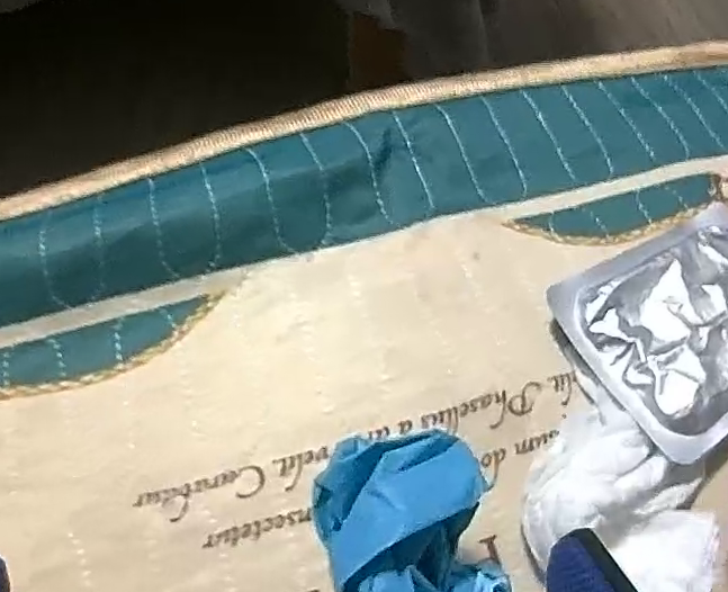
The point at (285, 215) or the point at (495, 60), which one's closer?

the point at (285, 215)

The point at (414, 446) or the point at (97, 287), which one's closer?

the point at (414, 446)

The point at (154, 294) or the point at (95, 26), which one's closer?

the point at (154, 294)

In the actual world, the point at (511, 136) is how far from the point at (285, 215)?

93mm

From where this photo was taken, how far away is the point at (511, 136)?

255mm

